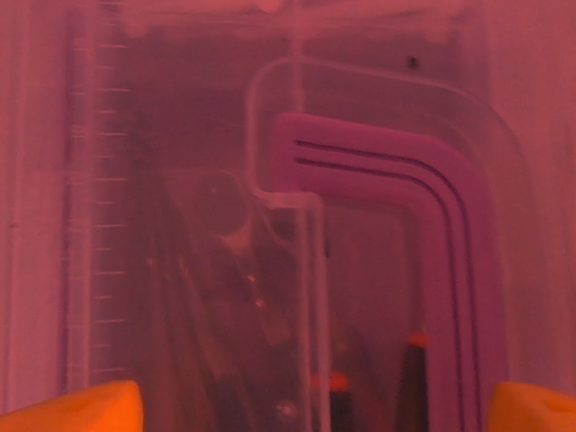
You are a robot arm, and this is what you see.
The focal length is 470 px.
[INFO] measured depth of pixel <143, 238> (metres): 0.22
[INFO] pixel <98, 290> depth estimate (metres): 0.22
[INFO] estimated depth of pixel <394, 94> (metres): 0.24
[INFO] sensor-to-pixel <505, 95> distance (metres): 0.24
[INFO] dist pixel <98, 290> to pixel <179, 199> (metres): 0.06
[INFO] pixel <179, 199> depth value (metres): 0.23
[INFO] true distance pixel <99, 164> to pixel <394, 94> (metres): 0.15
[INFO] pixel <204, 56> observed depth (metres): 0.24
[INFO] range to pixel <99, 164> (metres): 0.23
